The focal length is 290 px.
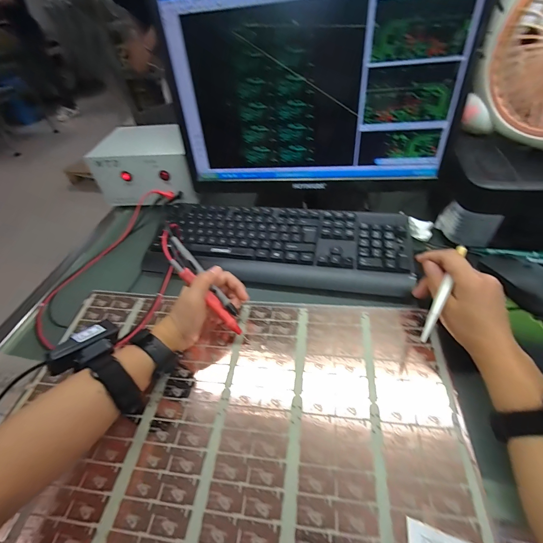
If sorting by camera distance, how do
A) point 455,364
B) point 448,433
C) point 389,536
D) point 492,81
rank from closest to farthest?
point 389,536, point 448,433, point 455,364, point 492,81

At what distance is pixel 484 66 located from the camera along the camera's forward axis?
0.429 m

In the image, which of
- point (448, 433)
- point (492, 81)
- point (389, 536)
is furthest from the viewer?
point (492, 81)

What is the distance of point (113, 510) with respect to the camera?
281mm

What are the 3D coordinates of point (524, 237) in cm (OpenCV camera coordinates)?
(46.4, -6.2, 53.4)

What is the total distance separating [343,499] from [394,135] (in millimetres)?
474

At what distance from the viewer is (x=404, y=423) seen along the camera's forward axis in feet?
1.013

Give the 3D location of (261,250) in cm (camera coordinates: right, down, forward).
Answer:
(-1.6, -3.3, 47.3)

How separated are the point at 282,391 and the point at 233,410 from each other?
6.0 centimetres

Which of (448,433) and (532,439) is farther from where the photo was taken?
(448,433)

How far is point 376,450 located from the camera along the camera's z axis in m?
0.296

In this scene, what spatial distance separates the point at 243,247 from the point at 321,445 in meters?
0.302

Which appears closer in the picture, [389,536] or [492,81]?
[389,536]

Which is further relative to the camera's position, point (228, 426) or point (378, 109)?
point (378, 109)

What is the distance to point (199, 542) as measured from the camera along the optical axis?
10.20 inches

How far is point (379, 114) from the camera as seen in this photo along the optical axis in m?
0.439

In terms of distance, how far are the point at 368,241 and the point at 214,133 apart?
1.827 ft

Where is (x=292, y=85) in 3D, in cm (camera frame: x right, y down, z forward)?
(3.1, -27.6, 43.1)

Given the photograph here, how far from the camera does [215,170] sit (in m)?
0.535

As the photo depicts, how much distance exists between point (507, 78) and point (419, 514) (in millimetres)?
552

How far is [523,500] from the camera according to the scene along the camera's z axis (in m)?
0.249

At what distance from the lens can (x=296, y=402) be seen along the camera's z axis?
334mm

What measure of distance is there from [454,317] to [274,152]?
1.209 feet
